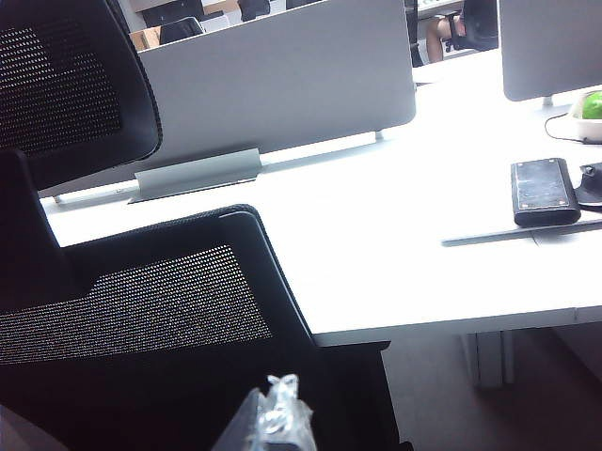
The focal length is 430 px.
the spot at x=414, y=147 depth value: 102 cm
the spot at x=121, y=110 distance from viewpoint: 39 cm
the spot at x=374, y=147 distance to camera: 109 cm
